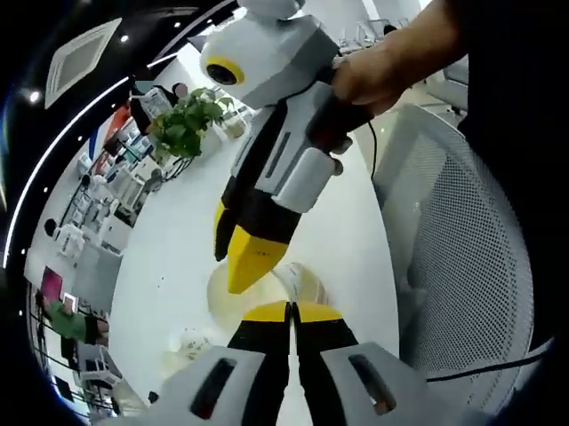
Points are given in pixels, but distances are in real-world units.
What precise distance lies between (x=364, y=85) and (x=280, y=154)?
72 millimetres

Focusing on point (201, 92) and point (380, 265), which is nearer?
point (380, 265)

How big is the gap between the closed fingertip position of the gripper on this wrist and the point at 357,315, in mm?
178

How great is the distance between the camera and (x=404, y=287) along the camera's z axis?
0.770 ft

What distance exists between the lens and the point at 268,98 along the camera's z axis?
110mm

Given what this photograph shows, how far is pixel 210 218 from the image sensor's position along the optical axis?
50.0cm

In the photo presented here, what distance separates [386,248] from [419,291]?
0.296ft

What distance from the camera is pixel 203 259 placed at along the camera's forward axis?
42.6cm

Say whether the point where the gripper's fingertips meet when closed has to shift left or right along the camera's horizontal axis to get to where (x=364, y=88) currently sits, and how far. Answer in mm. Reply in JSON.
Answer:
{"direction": "right", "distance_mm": 49}

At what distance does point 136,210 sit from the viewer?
7.361 ft

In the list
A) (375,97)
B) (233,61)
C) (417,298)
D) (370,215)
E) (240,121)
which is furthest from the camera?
(240,121)

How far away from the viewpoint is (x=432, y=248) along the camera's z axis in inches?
7.94

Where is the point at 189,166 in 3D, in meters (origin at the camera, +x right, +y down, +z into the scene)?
(-0.495, -0.231, 0.827)

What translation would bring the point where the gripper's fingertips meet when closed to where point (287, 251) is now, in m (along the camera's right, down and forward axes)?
(0.000, 0.021, 0.216)

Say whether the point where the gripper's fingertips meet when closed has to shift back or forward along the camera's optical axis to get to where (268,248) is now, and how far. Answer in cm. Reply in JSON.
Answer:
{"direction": "back", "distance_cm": 3.0}

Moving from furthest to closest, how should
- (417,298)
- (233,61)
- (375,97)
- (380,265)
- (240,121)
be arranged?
1. (240,121)
2. (380,265)
3. (417,298)
4. (375,97)
5. (233,61)

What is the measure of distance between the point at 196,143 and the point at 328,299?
0.738 meters

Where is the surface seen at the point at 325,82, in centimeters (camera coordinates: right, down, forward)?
(2.1, -7.3, 8.5)

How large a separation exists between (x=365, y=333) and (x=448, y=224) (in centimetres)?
18.6

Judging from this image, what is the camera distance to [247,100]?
0.401 feet

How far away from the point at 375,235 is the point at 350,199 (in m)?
0.090

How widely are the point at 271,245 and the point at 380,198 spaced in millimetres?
310

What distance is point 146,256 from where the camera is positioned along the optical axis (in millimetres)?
583

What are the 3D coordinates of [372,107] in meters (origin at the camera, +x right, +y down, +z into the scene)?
(0.065, -0.082, 0.120)

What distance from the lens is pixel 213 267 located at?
395 mm

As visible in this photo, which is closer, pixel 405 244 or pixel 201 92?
pixel 405 244

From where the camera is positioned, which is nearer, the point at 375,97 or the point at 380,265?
the point at 375,97
